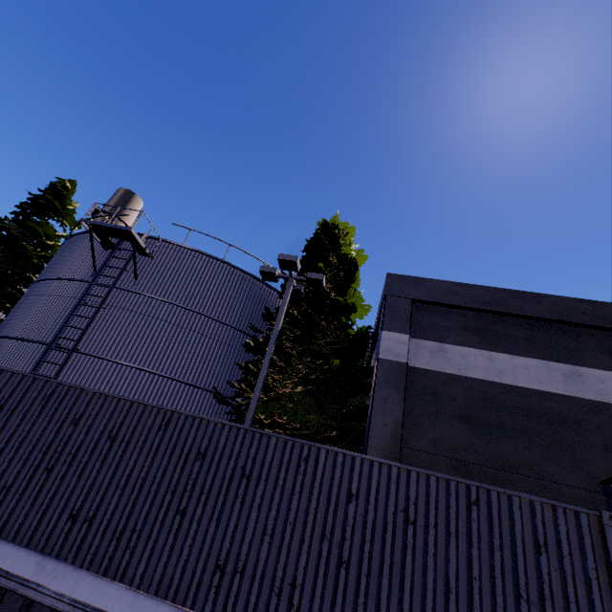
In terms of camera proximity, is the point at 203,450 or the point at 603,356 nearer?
the point at 203,450

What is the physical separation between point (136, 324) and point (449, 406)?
12510 mm

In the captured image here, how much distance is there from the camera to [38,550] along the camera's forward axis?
462 centimetres

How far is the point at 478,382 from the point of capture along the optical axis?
32.0 feet

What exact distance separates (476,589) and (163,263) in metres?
15.0

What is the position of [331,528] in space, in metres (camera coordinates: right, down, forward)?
(0.36, 3.20, 4.41)

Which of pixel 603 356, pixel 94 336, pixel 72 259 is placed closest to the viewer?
pixel 603 356

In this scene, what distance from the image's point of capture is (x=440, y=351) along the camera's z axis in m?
10.3

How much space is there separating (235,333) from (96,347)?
5.66 m

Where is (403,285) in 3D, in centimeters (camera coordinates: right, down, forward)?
(363, -77, 1143)

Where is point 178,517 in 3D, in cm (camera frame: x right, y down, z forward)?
(-194, 322, 465)

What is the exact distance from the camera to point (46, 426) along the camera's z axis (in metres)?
5.57

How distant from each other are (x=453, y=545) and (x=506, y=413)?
6.45m

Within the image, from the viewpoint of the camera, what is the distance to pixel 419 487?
4.57 m

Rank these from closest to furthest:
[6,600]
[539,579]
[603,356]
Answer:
[539,579]
[6,600]
[603,356]

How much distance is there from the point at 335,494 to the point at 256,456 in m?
1.36

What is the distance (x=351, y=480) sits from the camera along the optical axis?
15.3 feet

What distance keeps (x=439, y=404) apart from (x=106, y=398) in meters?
8.84

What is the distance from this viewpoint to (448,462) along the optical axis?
873 centimetres

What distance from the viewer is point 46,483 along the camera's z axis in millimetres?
5102

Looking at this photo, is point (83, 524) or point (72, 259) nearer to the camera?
point (83, 524)

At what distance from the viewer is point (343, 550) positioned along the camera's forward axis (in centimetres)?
427

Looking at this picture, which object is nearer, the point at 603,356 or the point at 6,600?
the point at 6,600
